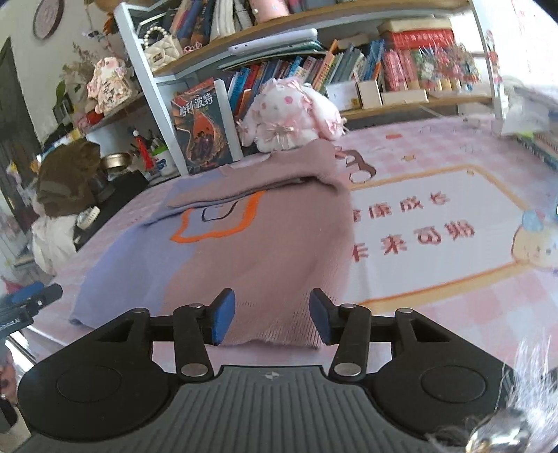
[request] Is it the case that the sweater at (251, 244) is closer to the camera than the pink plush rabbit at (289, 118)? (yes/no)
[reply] yes
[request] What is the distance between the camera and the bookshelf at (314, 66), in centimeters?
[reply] 59.7
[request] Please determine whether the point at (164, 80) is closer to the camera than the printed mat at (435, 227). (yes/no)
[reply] no
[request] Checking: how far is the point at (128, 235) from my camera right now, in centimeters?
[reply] 42.8
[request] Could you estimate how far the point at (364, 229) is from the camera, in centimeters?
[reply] 25.4
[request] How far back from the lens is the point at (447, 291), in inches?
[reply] 6.2
